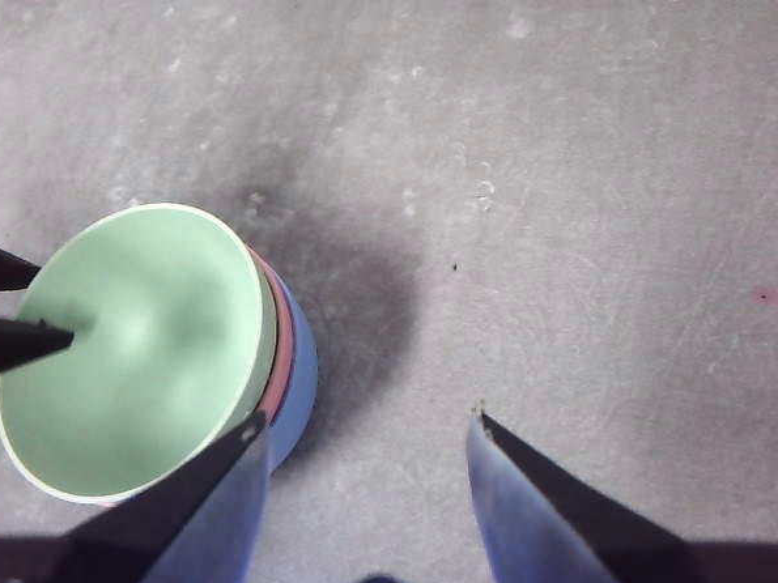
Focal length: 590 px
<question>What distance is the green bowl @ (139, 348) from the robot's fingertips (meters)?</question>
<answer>The green bowl @ (139, 348) lies roughly 0.264 m from the fingertips.</answer>
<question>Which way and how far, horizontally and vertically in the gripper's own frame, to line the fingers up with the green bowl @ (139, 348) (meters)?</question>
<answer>To center the green bowl @ (139, 348) on the tool axis, the gripper moves 0.139 m to the left and 0.078 m down.</answer>
